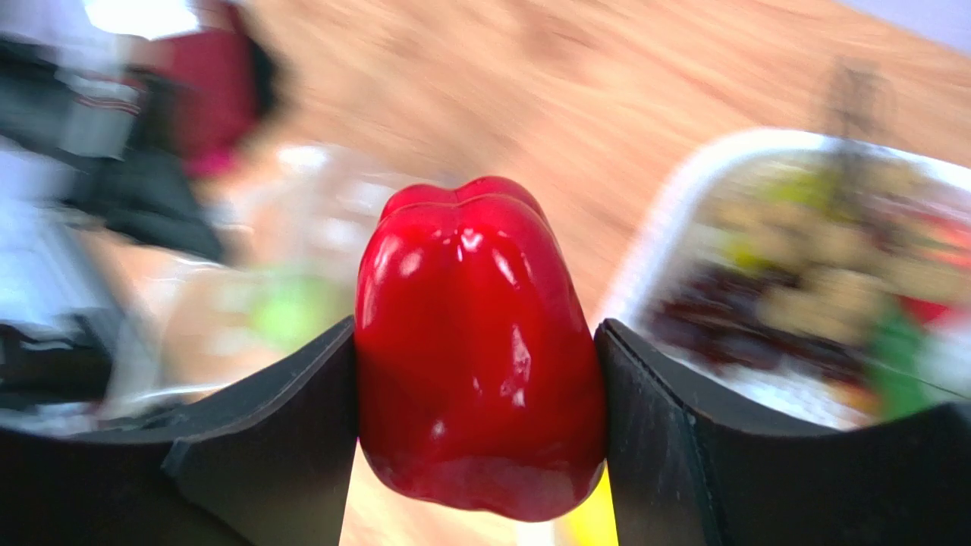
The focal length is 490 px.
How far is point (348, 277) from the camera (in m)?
0.537
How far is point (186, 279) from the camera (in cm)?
62.8
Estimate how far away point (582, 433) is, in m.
0.116
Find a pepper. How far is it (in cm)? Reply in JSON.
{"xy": [479, 342], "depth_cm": 11.2}
